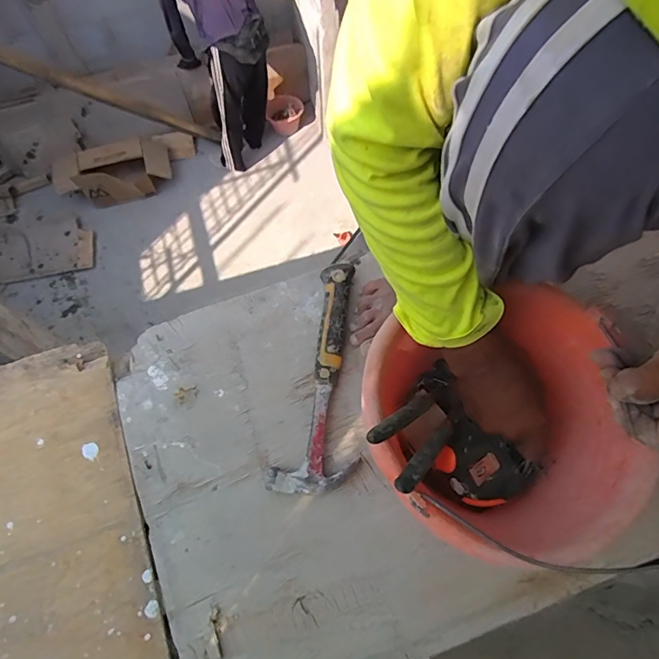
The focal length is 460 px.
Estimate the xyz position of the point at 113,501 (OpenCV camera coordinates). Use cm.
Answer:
(-24.0, 19.2, 51.5)

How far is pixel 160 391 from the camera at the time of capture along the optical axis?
1.843 ft

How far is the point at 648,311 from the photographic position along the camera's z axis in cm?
58.9

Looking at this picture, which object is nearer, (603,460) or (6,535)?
(603,460)

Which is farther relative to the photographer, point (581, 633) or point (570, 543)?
point (581, 633)

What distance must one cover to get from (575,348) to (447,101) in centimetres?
29.6

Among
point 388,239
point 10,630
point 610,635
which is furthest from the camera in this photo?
point 610,635

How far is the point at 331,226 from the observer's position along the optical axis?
2.894m

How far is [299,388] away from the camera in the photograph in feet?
1.829

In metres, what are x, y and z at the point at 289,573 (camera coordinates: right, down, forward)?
(-0.042, 0.259, 0.491)

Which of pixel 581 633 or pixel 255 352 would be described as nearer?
pixel 255 352

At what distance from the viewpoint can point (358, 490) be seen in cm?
51.8

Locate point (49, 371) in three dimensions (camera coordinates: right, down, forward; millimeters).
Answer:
(-346, 52, 571)

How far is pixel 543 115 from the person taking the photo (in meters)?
0.170

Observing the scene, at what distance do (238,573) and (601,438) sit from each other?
0.390 metres

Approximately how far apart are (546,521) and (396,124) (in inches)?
13.87

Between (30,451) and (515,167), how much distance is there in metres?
0.581

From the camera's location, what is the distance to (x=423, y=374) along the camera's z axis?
543 millimetres

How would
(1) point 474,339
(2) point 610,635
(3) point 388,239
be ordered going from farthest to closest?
(2) point 610,635, (1) point 474,339, (3) point 388,239

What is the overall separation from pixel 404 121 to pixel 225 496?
1.414 feet

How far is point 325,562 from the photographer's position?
1.619 feet

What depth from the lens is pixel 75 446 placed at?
1.759 feet

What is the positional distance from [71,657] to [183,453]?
217 millimetres
